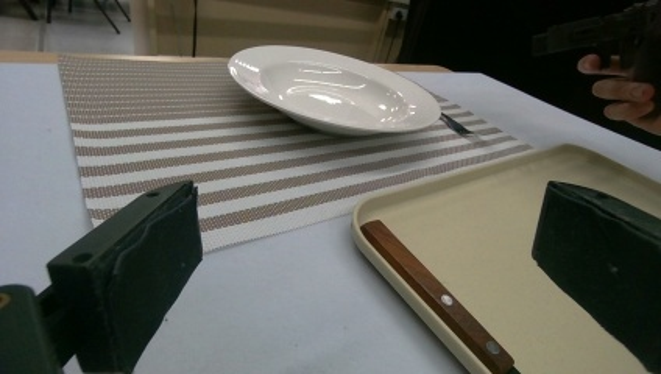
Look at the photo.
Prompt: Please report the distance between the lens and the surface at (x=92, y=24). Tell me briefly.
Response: Close to 101 inches.

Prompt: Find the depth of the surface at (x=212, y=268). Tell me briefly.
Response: The camera is 7 inches from the surface at (x=212, y=268).

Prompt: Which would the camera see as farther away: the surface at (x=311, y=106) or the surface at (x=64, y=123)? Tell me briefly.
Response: Probably the surface at (x=311, y=106).

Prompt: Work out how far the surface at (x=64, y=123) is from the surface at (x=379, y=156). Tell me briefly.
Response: Looks like 10 inches.

